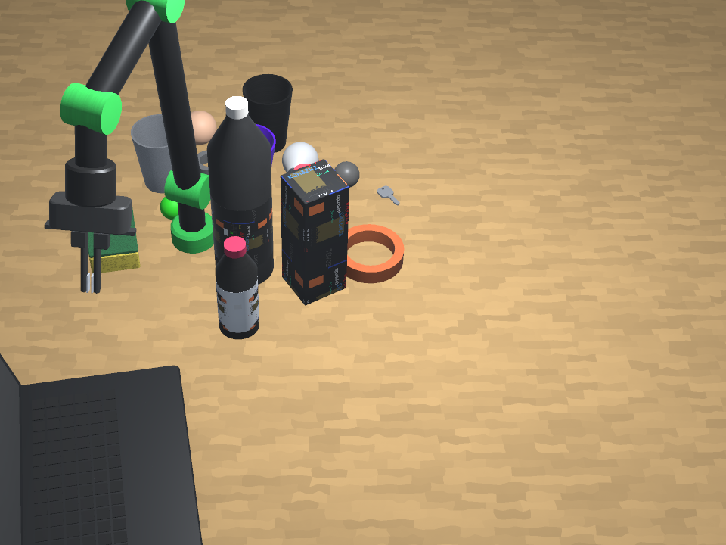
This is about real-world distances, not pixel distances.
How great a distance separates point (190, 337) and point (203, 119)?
434mm

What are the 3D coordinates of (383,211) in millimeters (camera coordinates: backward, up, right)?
(-1988, 97, 32)

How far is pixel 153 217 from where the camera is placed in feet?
6.433

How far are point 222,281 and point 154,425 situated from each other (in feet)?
0.702

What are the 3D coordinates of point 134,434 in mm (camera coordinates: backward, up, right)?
(-1652, -214, -303)

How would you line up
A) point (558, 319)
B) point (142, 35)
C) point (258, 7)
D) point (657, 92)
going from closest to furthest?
point (142, 35) → point (558, 319) → point (657, 92) → point (258, 7)

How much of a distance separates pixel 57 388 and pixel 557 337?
71.1 cm

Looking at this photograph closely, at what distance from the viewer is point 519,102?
2197 mm

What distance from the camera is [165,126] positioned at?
1732 millimetres

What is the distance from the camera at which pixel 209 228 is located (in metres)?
1.897

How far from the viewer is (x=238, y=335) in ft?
5.851

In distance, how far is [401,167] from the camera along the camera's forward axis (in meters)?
2.064

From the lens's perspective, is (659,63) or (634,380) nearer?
(634,380)

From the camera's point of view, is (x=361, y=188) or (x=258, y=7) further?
(x=258, y=7)

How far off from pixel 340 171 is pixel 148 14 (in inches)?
20.81

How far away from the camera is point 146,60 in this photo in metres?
2.246

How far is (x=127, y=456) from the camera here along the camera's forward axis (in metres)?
1.626
